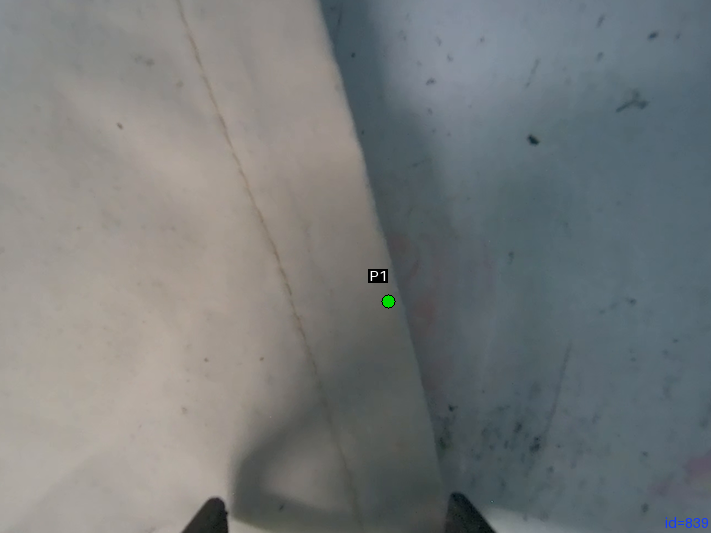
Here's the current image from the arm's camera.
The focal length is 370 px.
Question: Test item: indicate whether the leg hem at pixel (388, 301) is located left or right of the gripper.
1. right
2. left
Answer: 1

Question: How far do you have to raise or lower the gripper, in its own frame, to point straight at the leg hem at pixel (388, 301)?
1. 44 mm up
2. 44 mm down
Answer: 1

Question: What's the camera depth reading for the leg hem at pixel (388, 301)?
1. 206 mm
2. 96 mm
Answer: 2

